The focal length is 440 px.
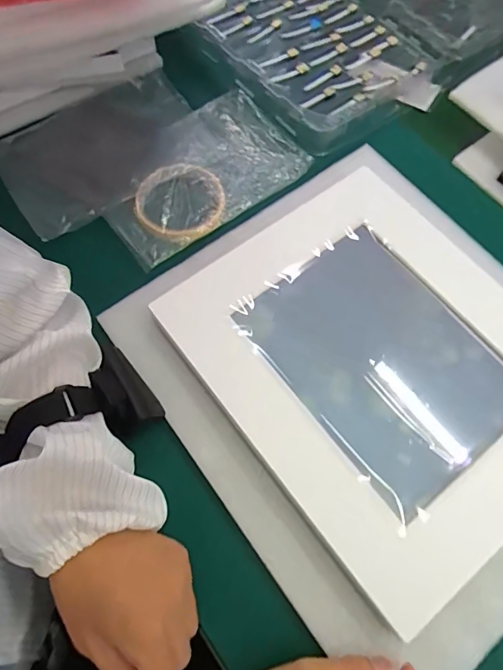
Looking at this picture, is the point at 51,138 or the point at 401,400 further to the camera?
the point at 51,138

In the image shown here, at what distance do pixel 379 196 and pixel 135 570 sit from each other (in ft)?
1.192

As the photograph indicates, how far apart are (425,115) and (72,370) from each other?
472 mm

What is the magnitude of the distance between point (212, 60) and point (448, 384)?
43.6 cm

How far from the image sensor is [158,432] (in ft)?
1.157

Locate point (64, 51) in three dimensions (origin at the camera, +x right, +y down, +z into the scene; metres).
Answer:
(-0.176, -0.266, 0.409)

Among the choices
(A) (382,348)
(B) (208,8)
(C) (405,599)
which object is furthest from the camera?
(B) (208,8)

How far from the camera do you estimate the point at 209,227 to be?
16.43 inches

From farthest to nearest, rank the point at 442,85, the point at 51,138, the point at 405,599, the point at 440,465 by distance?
the point at 442,85
the point at 51,138
the point at 440,465
the point at 405,599

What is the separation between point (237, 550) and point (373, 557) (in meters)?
0.098

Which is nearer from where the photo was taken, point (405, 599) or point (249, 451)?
point (405, 599)

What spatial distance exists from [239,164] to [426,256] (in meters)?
0.207

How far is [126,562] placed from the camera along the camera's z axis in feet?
0.865

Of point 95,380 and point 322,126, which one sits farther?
point 322,126

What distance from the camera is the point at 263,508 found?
1.083 feet

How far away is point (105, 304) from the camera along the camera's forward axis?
382mm

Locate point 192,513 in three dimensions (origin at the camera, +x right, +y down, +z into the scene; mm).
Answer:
(-45, 137, 335)

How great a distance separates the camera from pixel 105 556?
0.860 feet

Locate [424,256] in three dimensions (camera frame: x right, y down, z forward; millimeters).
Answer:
(153, -70, 387)

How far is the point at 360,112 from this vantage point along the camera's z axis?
0.479 metres

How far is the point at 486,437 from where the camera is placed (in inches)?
12.92

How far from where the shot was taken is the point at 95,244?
0.411 meters

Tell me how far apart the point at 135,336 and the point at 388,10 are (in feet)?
1.701
